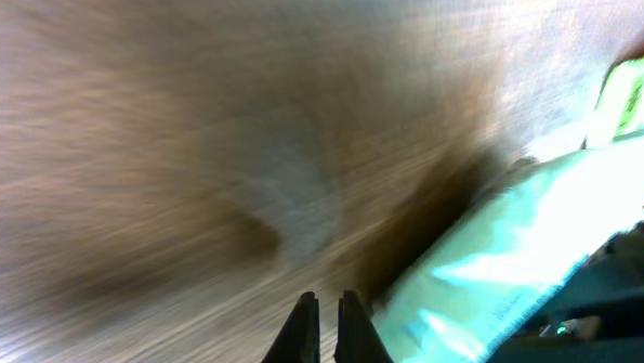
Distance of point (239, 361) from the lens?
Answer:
Approx. 10.9 cm
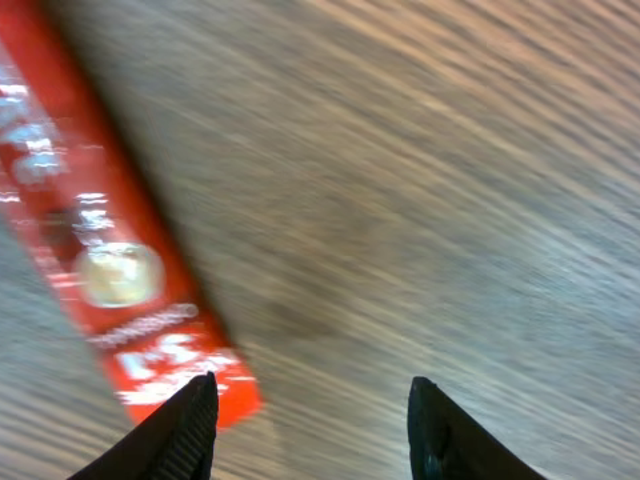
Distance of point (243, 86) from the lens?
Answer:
Approx. 9.7 cm
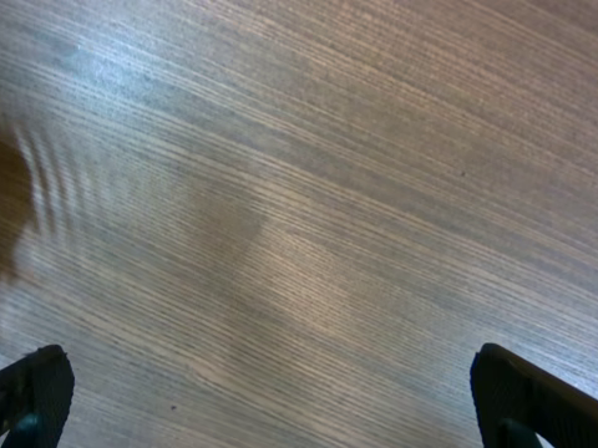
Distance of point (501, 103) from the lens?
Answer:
Approx. 24.2 cm
